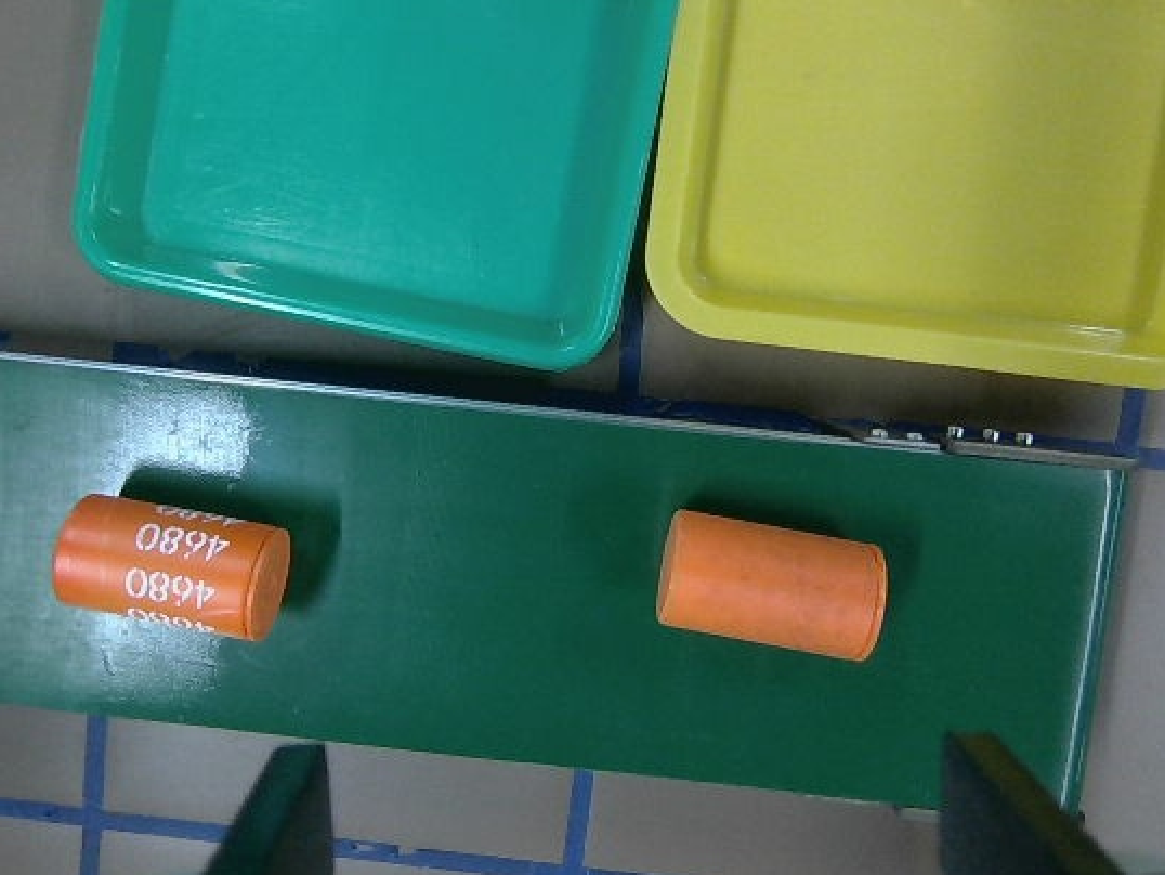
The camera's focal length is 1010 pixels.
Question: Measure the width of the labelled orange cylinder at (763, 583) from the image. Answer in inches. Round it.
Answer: Approx. 2 in.

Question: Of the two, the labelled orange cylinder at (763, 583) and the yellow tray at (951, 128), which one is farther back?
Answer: The yellow tray.

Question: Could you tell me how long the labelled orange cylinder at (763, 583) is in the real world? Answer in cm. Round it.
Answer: Approx. 9 cm.

